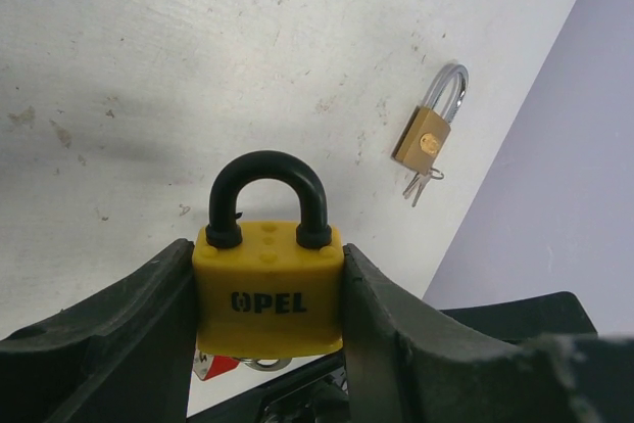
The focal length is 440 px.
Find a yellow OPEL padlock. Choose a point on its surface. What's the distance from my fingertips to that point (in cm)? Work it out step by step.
Where the fingertips would meet: at (268, 250), depth ≈ 14.9 cm
Yellow OPEL padlock: at (265, 263), depth ≈ 12.1 cm
Forward = object depth − fingertip depth = 12.1 − 14.9 = -2.8 cm
Right of the fingertips ≈ 0.0 cm
Down from the fingertips ≈ 0.0 cm
Straight-line distance = √(forward² + right² + down²) = √((-2.8)² + 0.0² + 0.0²) = 2.8 cm
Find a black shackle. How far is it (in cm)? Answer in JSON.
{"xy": [257, 166], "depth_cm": 11.9}
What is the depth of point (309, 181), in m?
0.120
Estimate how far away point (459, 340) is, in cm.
6.9
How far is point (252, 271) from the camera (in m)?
0.120
